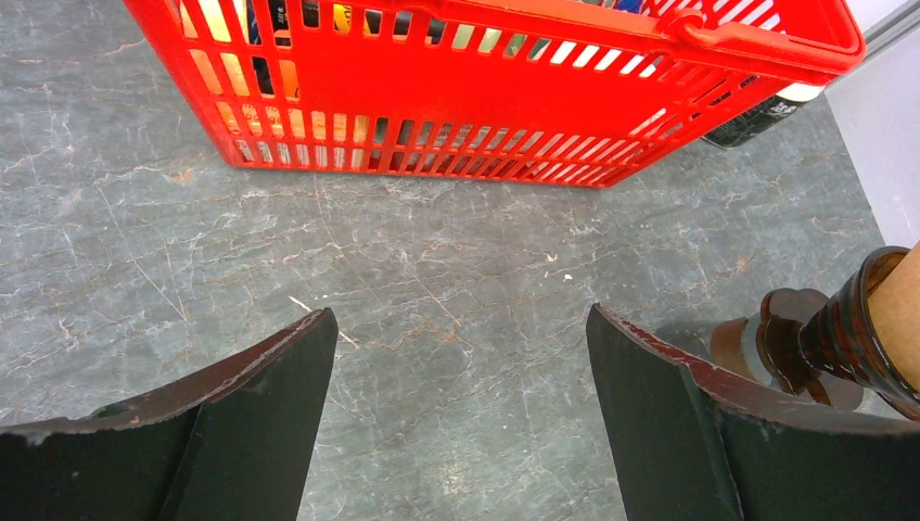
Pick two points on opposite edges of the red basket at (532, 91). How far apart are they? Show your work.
Physical size ≈ 40.0 cm
Opposite edges: (182, 93), (772, 93)
Size in the image = 772 − 182 = 590 px
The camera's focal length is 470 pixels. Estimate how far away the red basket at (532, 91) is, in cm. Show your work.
Distance from the camera = focal length × physical size / size in the image = 470 × 40.0 / 590 = 31.9 cm
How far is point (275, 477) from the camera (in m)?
0.10
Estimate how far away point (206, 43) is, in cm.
24.6
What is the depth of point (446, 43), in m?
0.26
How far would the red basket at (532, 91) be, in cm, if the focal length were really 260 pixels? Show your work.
Distance from the camera = focal length × physical size / size in the image = 260 × 40.0 / 590 = 17.6 cm
